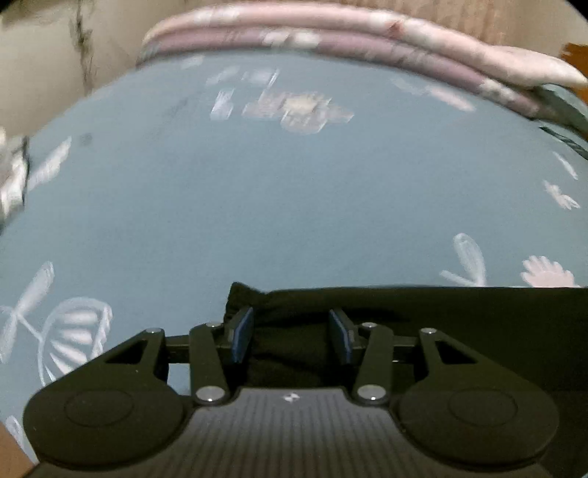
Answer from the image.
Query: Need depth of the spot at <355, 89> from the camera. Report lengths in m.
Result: It's roughly 0.515 m from the lens.
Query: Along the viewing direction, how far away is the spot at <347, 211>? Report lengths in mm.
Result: The depth is 257 mm.
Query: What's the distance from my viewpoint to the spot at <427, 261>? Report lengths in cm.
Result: 22.0 cm.
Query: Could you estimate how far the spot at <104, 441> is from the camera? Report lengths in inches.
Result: It's about 1.4 in away.
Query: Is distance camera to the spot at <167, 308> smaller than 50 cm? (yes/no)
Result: Yes.
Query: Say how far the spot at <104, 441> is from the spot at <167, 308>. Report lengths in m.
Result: About 0.162 m.
